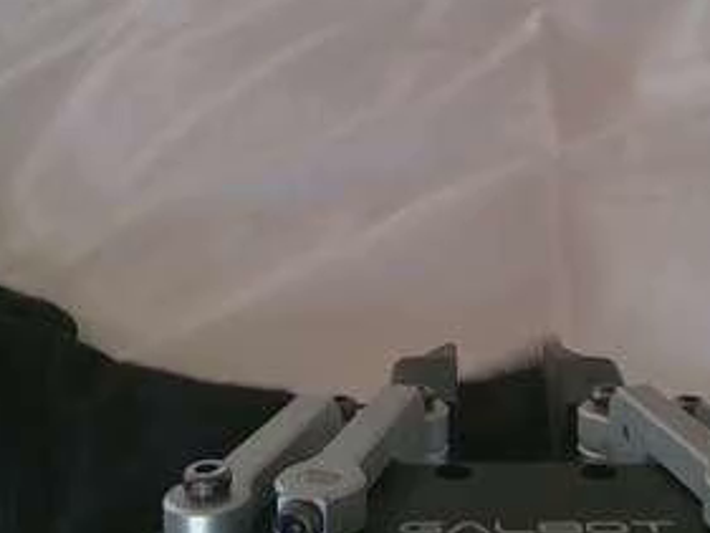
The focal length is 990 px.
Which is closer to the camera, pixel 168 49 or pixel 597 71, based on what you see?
pixel 597 71

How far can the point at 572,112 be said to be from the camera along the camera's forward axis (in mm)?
427

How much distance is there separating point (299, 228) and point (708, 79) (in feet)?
0.631

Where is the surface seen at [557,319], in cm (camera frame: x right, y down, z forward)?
(6.4, 1.7, 31.2)

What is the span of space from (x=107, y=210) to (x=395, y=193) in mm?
122

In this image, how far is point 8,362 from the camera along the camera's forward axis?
0.282 meters

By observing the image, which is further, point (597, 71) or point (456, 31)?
point (456, 31)

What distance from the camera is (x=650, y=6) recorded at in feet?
1.689

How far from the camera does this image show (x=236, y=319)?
344 mm

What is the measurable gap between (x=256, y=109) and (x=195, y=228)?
9.5cm

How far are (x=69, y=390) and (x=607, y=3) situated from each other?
0.378 metres

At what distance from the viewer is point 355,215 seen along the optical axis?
38.9cm

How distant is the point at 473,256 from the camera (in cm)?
34.9

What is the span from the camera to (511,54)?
487 mm

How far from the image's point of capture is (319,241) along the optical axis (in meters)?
0.378

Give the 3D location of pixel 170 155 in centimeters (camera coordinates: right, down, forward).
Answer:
(-8.2, -5.1, 45.1)

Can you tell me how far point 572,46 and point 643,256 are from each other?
0.630 ft

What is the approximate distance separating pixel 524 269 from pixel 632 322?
4.7cm

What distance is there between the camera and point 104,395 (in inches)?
10.58

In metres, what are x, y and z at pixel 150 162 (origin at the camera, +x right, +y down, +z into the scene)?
(-0.090, -0.047, 0.449)
